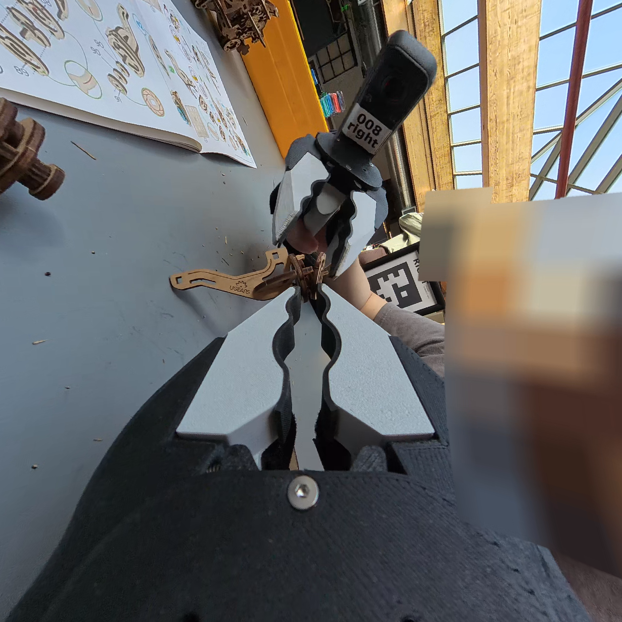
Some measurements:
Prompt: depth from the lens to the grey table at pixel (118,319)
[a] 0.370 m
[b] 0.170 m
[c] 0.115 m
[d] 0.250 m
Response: c

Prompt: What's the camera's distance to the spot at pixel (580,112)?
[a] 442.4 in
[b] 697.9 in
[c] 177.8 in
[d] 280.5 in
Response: c

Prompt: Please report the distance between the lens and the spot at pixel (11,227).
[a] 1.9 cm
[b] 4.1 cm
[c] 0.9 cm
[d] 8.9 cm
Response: d

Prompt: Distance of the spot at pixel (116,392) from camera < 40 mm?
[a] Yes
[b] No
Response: b

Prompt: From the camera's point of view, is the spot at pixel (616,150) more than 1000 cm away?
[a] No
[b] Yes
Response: a

